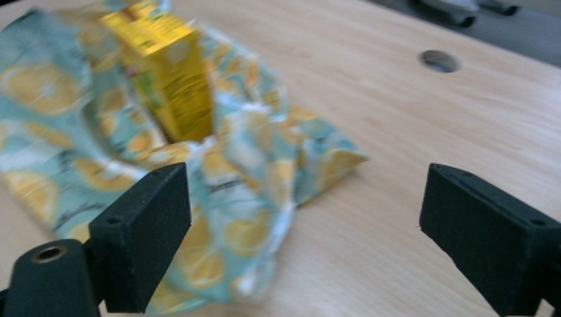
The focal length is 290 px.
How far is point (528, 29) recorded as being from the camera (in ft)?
5.048

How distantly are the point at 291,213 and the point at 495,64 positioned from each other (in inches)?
13.44

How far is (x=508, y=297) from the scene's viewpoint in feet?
0.213

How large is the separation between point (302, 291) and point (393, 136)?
0.174 m

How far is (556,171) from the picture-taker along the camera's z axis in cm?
26.5

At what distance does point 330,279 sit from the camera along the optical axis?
20.4 centimetres

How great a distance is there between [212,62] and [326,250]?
0.210 meters

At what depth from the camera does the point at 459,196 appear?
0.079 metres

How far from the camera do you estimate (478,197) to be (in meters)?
0.073

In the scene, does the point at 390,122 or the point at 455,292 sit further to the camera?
the point at 390,122

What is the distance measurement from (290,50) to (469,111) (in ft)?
0.719

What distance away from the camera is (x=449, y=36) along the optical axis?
0.403 metres

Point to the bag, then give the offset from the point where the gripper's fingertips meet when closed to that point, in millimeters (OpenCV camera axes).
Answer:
(218, 173), offset (-52, 4, 90)

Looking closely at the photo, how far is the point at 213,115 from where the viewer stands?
0.260 metres

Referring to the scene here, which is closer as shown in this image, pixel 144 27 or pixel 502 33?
pixel 144 27

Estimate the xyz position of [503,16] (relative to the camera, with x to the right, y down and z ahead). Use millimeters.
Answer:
(1269, -807, 1623)

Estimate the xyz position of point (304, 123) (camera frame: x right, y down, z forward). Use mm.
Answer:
(24, -33, 276)

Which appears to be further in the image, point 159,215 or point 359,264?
point 359,264
